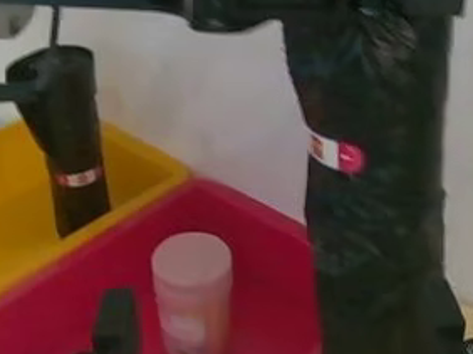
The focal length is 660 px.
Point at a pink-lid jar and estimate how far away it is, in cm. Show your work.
Pixel: (192, 262)
Opposite edges: (156, 300), (228, 300)
Span in the image = 228 - 156 = 72 px
Real span ≈ 4.4 cm
Depth = focal length * real span / span in the image = 660 * 4.4 / 72 = 40.3 cm
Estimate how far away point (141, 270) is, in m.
0.48
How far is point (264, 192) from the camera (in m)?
0.48
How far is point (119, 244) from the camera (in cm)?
45.4
